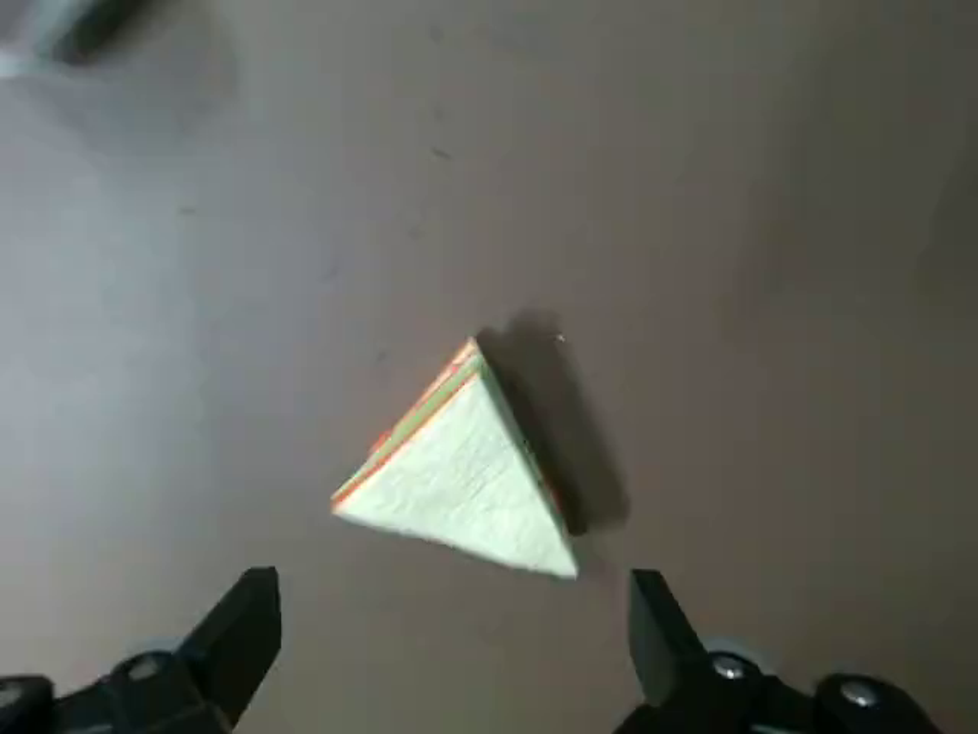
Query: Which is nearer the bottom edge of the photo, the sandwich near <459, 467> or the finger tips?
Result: the finger tips
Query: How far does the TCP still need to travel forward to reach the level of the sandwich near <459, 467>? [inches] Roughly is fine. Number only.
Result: 6
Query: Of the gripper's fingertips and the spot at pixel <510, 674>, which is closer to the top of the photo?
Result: the gripper's fingertips
